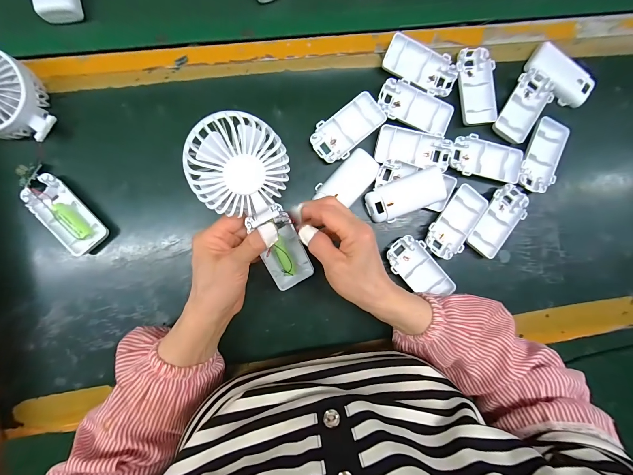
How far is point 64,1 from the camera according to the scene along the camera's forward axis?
1.049 feet

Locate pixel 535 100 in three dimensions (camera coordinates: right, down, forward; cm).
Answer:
(29.5, -18.4, 37.5)

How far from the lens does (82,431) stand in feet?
0.885

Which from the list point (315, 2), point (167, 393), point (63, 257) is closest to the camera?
point (167, 393)

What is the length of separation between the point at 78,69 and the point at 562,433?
0.599m

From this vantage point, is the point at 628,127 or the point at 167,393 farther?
the point at 628,127

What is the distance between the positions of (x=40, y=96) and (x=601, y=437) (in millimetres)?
636

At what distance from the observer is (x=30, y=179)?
12.27 inches

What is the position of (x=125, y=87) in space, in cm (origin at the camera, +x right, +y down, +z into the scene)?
(-22.7, -17.8, 33.2)

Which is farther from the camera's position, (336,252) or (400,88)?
(400,88)

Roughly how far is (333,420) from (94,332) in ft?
0.993

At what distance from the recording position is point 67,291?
0.329m

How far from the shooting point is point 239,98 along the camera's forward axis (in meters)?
0.342

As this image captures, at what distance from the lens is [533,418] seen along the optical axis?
0.797 ft

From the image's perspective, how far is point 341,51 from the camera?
0.356 m

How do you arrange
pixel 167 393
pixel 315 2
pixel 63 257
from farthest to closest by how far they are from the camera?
pixel 315 2 > pixel 63 257 > pixel 167 393

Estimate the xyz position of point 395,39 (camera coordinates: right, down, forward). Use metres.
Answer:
(0.097, -0.242, 0.343)

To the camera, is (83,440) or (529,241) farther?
(529,241)

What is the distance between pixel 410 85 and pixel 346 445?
38.2 centimetres

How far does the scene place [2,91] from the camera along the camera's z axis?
293 millimetres

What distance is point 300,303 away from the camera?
34.9 cm

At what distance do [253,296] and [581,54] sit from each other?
0.549m

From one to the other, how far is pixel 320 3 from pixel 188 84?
0.675 ft
